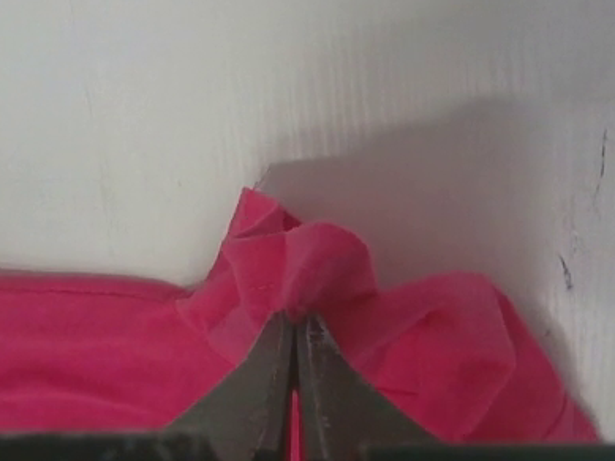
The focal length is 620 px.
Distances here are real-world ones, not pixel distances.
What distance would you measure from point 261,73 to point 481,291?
0.122m

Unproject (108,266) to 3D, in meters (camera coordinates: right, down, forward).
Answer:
(-0.106, 0.019, 0.326)

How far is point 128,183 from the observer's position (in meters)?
0.302

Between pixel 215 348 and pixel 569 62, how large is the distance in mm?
187

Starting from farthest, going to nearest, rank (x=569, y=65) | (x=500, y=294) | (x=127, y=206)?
(x=127, y=206) → (x=500, y=294) → (x=569, y=65)

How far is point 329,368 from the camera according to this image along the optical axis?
104mm

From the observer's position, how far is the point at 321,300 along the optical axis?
0.508 feet

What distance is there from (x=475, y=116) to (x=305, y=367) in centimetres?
14.0

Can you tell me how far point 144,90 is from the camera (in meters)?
0.282

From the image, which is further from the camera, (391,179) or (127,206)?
(127,206)

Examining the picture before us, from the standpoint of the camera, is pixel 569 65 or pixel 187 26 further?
pixel 187 26

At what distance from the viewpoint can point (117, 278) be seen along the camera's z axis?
325mm

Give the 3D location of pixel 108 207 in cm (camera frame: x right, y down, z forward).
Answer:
(-10.2, -1.2, 31.4)

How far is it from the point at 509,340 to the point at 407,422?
154 mm

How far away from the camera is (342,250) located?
6.31 inches

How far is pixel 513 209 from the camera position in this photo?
0.219 meters

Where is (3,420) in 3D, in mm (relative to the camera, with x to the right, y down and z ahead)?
(-199, 125, 395)

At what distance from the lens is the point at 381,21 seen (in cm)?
22.3

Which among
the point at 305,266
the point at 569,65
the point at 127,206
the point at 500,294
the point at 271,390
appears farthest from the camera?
the point at 127,206

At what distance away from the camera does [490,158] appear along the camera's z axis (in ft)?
0.716

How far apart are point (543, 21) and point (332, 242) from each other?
0.106 m

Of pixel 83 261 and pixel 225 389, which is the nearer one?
pixel 225 389

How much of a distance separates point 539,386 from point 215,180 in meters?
0.158
